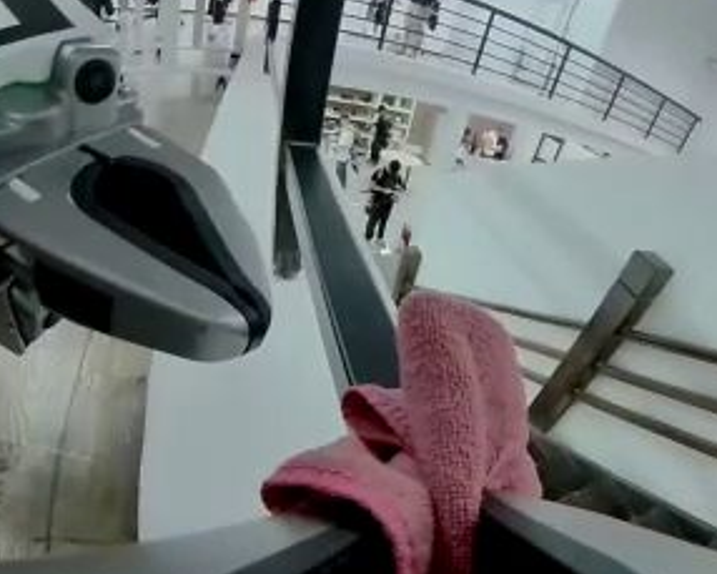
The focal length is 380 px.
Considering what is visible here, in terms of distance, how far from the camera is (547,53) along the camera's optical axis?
13.115ft

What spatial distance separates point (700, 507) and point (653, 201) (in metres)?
1.16

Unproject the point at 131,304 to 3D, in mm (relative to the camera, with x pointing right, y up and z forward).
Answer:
(-68, -4, 110)

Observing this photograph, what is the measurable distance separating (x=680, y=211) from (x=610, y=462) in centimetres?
105.4

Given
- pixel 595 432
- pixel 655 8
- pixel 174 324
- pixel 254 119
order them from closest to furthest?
pixel 174 324, pixel 254 119, pixel 595 432, pixel 655 8

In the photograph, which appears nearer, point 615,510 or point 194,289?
point 194,289

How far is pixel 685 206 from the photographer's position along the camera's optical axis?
1012mm

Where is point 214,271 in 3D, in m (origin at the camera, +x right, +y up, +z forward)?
(-0.049, 0.005, 0.131)

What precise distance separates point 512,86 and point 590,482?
422.0 cm

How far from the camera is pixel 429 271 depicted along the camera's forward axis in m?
2.94

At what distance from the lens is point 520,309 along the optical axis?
188.6cm

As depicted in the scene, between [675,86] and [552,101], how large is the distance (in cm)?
251.7

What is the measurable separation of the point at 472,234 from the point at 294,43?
2229 mm

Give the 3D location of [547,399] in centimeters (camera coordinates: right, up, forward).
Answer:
(88.1, -53.7, 157.8)

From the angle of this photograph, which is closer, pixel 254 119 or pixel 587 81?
pixel 254 119

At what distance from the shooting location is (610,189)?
1341mm

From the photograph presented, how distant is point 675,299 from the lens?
3.442 feet

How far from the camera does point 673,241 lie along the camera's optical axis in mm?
1062

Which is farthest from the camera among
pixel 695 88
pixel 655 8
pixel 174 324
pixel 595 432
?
pixel 695 88

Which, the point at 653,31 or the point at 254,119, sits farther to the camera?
the point at 653,31

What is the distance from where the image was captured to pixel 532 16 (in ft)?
15.83

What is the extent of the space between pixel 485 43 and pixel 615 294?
3.78 metres

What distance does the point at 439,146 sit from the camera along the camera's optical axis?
4.57m
